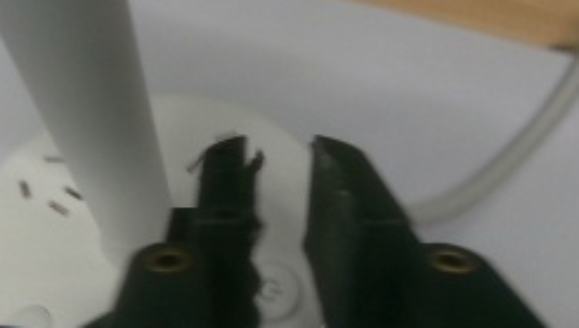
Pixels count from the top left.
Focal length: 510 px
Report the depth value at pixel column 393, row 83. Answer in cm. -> It's roughly 22.7 cm from the lens.
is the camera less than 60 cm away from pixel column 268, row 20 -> yep
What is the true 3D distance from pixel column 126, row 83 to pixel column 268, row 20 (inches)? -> About 6.6 in apart.
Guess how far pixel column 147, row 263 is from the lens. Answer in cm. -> I'd estimate 7.3 cm.
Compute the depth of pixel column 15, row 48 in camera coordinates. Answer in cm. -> It's about 8.1 cm away.
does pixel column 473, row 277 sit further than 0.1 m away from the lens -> nope
